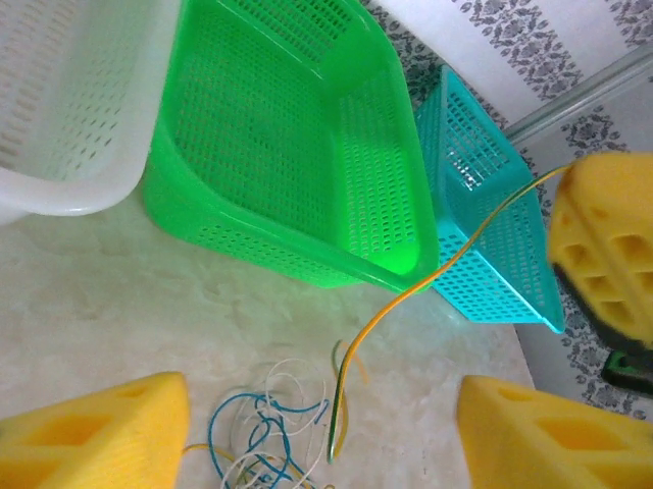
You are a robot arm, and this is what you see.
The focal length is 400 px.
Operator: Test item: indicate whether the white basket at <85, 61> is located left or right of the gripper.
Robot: Left
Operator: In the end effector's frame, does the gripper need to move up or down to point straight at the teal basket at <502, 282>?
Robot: Down
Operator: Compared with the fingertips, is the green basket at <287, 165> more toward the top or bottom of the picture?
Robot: Top
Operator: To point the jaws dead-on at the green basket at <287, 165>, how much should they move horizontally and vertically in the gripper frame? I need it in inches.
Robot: 1.4 in to the left; 1.3 in down
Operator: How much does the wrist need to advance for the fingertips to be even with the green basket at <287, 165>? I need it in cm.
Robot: 33.9 cm
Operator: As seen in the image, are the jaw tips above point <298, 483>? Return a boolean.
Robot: True
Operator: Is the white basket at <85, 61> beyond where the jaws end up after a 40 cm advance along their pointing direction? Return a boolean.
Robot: False
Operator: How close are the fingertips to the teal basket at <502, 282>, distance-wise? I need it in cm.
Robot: 39.1 cm
